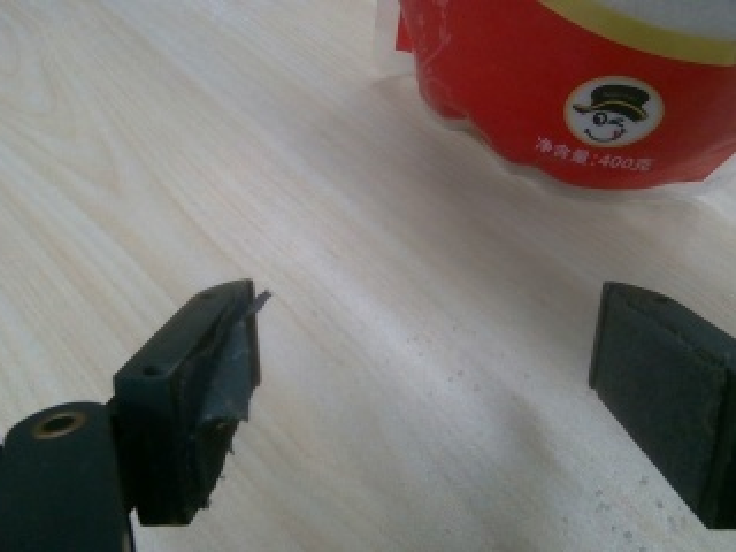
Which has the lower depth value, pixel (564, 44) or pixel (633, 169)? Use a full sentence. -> Of pixel (564, 44) and pixel (633, 169), nearest the camera position is pixel (564, 44).
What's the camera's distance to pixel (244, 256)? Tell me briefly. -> Pixel (244, 256) is at a depth of 15.0 cm.
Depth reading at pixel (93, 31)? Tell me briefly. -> The camera's distance to pixel (93, 31) comes out to 20.4 cm.
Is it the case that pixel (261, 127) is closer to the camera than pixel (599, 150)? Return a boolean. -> False
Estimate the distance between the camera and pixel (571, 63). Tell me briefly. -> The camera's distance to pixel (571, 63) comes out to 11.7 cm.
